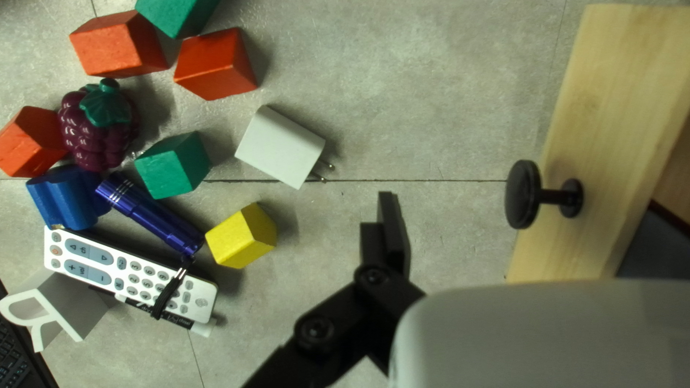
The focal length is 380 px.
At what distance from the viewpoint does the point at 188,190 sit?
0.881 feet

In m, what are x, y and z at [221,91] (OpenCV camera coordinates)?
(-0.085, -0.071, 0.264)

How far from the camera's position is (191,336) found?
39.4 centimetres

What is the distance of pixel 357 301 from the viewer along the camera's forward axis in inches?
4.12

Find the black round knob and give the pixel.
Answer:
[521,194]

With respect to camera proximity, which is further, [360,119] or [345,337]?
[360,119]

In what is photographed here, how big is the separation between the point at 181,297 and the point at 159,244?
0.168 feet

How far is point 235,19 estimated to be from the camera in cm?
25.4

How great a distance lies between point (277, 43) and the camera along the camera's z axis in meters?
0.259

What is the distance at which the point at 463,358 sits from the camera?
0.068 meters

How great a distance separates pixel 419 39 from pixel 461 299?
0.217m

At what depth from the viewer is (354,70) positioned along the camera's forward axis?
0.870ft

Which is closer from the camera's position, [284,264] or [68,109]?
[68,109]

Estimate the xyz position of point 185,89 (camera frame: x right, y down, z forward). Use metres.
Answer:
(-0.115, -0.076, 0.277)

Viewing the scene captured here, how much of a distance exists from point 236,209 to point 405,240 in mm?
231

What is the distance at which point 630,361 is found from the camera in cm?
6.5

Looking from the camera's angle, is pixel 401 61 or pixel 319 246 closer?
pixel 401 61
